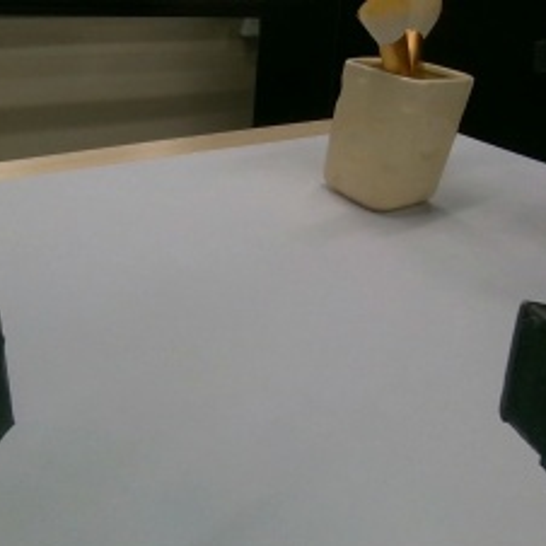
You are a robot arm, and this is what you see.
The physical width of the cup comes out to 9.8 cm.
